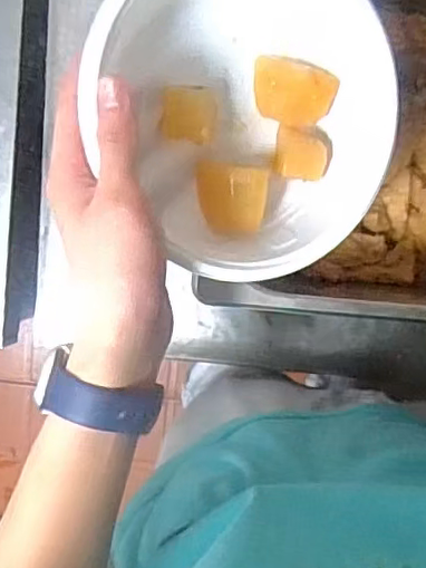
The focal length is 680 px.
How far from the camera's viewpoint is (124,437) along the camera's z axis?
13.09 inches

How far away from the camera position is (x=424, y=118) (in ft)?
1.853

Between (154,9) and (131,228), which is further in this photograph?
(154,9)

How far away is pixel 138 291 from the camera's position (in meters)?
0.316

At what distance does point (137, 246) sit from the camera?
31.2cm

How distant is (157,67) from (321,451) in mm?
241

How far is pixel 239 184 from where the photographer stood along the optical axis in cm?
39.6

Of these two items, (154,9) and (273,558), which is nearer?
(273,558)

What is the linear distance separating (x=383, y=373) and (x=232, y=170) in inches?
12.81

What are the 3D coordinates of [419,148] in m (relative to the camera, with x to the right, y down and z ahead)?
(0.169, -0.110, 0.559)

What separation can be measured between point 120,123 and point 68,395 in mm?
130

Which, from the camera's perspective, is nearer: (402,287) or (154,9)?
(154,9)

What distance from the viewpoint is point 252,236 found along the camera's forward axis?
0.411 meters

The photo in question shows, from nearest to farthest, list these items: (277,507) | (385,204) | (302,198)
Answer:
(277,507) → (302,198) → (385,204)

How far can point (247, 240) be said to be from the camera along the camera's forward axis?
16.25 inches

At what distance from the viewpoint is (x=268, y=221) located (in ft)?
1.368

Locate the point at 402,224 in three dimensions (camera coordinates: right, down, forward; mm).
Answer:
(154, -48, 550)

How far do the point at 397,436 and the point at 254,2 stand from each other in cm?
27.6

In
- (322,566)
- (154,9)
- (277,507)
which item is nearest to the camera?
(322,566)

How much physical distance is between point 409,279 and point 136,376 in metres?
0.305

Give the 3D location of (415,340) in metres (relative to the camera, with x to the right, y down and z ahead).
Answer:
(0.180, 0.050, 0.592)

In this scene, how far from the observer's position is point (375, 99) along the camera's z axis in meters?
0.389

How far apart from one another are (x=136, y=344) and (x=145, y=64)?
0.519 feet
